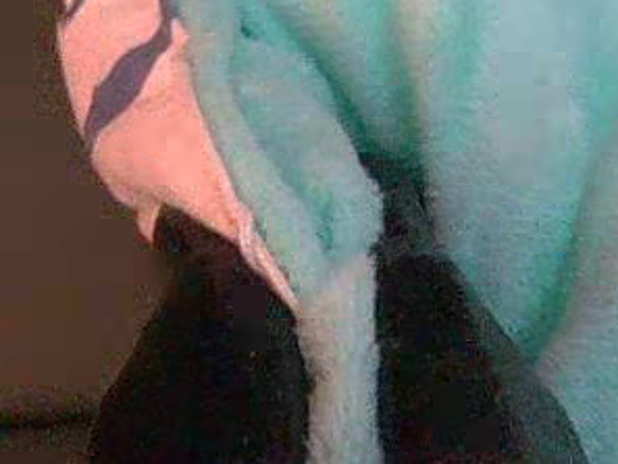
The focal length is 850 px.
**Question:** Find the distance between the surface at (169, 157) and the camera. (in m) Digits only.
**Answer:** 0.085

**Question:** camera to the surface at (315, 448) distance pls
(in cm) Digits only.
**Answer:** 6.4

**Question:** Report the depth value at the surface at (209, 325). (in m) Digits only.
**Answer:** 0.067

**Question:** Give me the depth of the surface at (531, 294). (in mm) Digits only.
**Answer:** 94

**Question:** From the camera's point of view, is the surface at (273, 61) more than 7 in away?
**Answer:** No

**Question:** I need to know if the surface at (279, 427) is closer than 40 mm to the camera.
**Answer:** No

